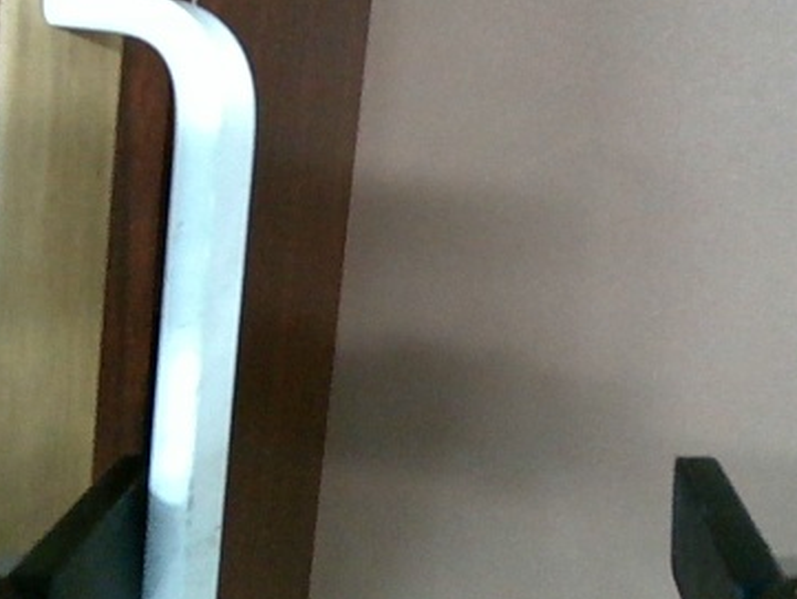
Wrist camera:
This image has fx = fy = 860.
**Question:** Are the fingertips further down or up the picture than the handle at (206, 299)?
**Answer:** down

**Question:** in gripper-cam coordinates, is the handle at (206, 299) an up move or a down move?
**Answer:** up

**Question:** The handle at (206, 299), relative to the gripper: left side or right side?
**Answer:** left

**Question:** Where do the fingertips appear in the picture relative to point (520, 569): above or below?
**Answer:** above

